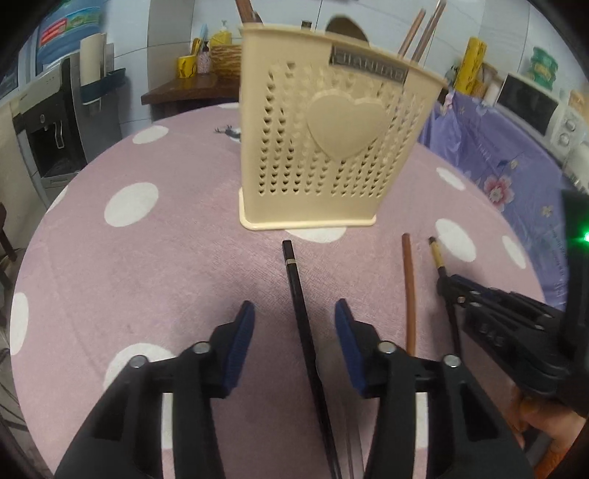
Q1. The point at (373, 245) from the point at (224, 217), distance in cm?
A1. 13.8 cm.

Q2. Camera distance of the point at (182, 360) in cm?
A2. 6.6 cm.

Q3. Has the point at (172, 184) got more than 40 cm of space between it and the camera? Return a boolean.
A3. False

